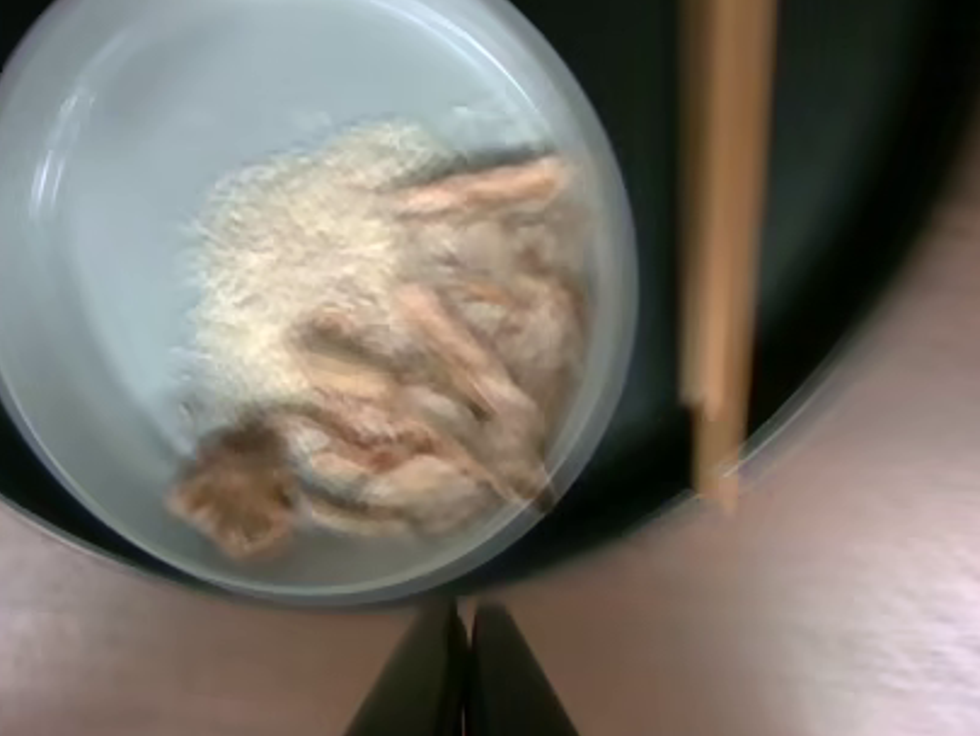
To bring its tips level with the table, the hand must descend 5.8 in.
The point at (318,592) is 0.8 in above the table.
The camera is 9.1 in above the table.
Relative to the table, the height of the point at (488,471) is 0.6 in.
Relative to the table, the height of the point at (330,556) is 0.6 in.
